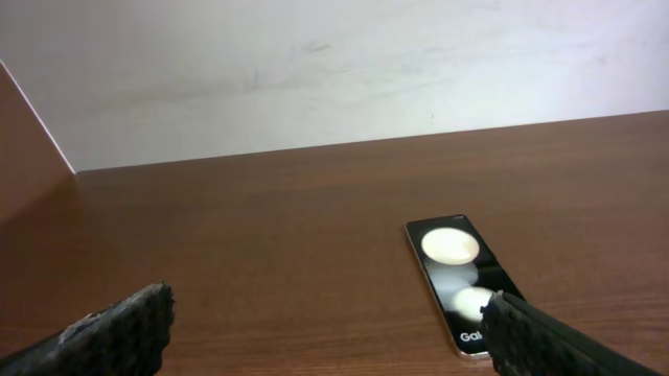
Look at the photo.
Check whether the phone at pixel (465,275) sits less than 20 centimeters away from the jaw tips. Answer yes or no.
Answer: No.
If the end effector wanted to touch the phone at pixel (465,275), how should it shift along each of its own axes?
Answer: Right: 12.0 centimeters / down: 13.6 centimeters / forward: 17.4 centimeters.
